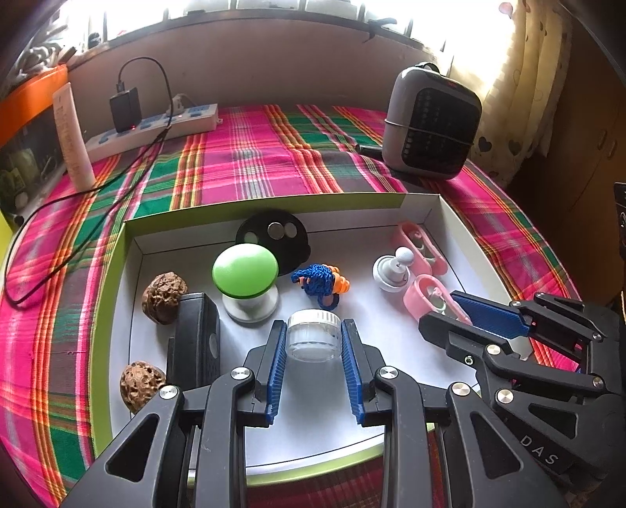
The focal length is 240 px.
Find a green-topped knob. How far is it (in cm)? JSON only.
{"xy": [246, 269], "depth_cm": 11.5}
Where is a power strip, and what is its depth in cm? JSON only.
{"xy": [198, 118], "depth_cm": 26.7}
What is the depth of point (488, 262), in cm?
13.6
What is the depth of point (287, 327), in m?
0.12
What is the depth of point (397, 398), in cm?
6.4
